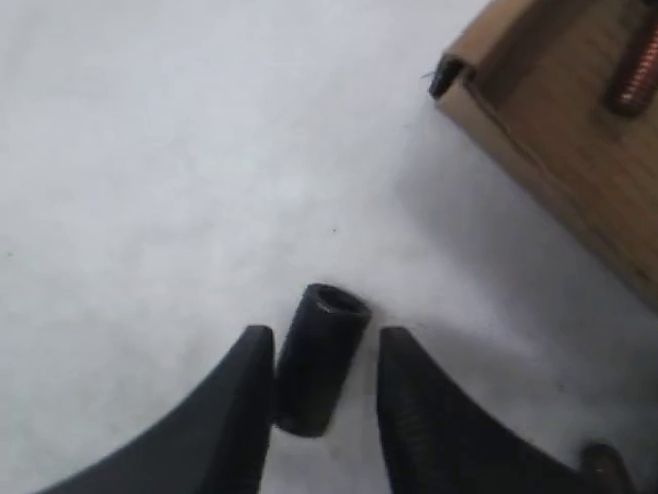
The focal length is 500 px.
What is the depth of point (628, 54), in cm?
12.0
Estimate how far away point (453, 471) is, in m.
0.065
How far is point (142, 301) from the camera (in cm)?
13.7
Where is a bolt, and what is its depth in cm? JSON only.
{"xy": [637, 67], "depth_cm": 11.5}
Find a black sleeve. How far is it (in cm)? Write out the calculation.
Position in the image: (317, 360)
Opposite edges: (286, 431), (343, 290)
Size in pixels = sqrt((343 - 286)**2 + (431 - 290)**2) = 152 px
True size ~ 3.6 cm
Distance from the camera = focal length * true size / size in pixels = 500 * 3.6 / 152 = 11.8 cm
